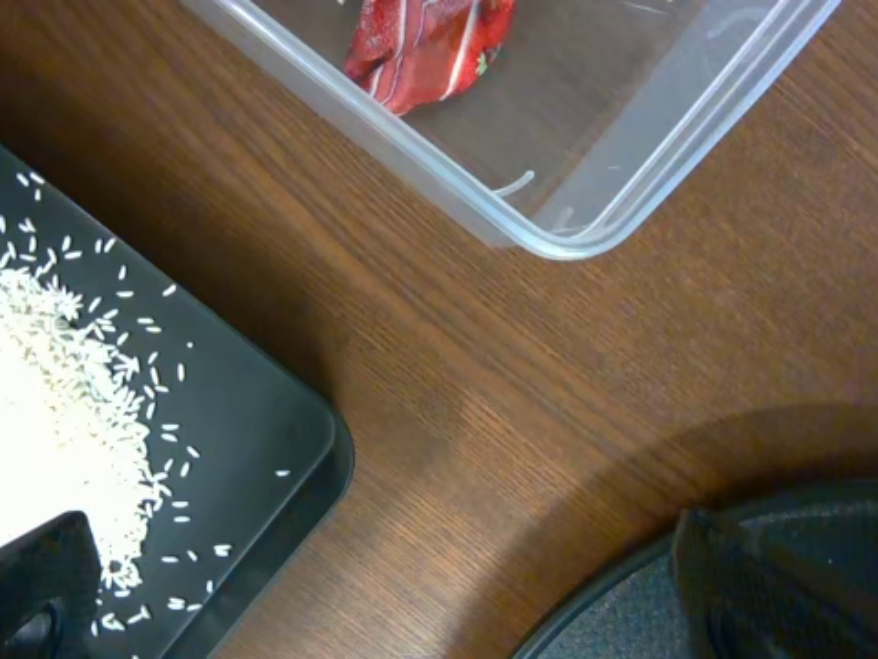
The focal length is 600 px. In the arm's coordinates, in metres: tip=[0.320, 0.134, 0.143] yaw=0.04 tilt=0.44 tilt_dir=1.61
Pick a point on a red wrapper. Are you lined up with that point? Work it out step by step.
Red wrapper: at (427, 46)
Where the gripper would land: (386, 405)
Gap right in the image ~ 0.012 m
Gap up in the image ~ 0.136 m
Image right, in the arm's axes = (cos(yaw), sin(yaw)) = (cos(0.04), sin(0.04)) = (0.999, 0.040)
Image up, in the arm's axes = (-sin(yaw), cos(yaw)) = (-0.040, 0.999)
Move = gap right * image right + gap up * image up = 0.012 * (0.999, 0.040) + 0.136 * (-0.040, 0.999) = (0.007, 0.136) m
New position = tip + move = (0.320, 0.134) + (0.007, 0.136) = (0.327, 0.270) m
Distance to move = sqrt(0.007**2 + 0.136**2) = 0.136 m
Lined up (within 0.02 m)? 0.136 >= 0.02, so no
